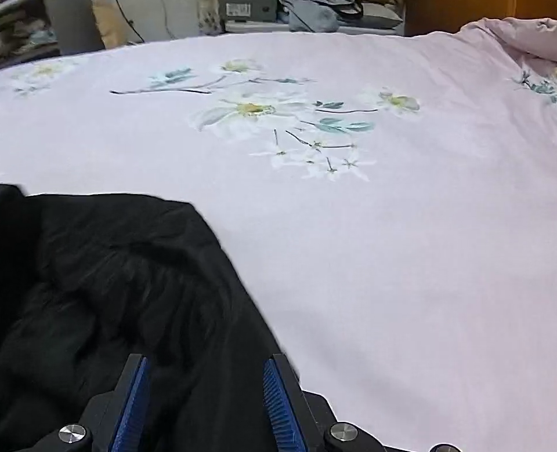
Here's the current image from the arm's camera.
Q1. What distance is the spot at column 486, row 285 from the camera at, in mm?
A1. Approximately 271 mm.

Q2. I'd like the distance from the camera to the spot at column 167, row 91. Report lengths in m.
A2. Approximately 0.516 m.

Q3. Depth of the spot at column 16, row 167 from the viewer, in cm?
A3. Approximately 37.6 cm.

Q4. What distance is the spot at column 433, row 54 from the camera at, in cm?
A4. Approximately 70.6 cm.

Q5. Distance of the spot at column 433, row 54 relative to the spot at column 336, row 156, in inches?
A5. Approximately 21.7 in.

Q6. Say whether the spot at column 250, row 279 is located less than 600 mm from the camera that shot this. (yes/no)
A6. Yes.

